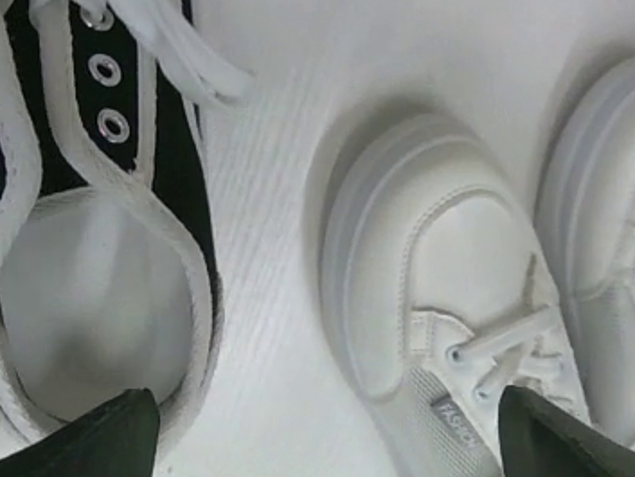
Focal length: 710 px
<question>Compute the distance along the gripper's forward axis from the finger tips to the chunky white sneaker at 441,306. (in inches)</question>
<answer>3.5 inches</answer>
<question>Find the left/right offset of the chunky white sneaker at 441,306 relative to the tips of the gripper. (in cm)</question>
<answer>right 4.3 centimetres</answer>
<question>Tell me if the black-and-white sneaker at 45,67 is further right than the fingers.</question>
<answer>no</answer>
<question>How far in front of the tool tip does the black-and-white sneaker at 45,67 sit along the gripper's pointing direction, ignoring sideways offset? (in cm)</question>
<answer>6.6 centimetres</answer>
